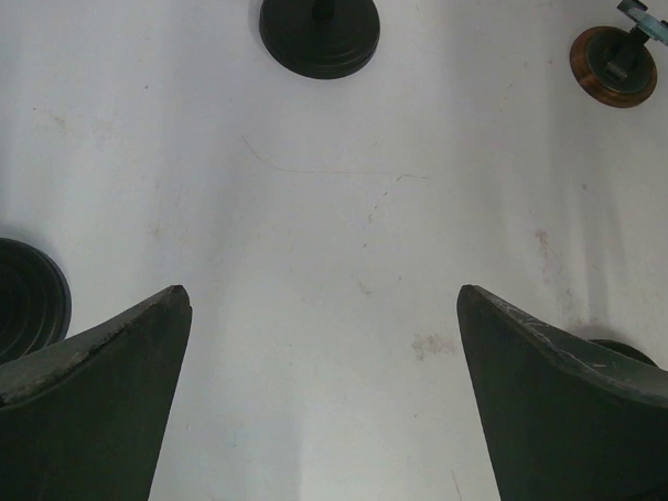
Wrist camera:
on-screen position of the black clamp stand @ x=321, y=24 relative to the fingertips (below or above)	above
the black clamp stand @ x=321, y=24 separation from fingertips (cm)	35.3
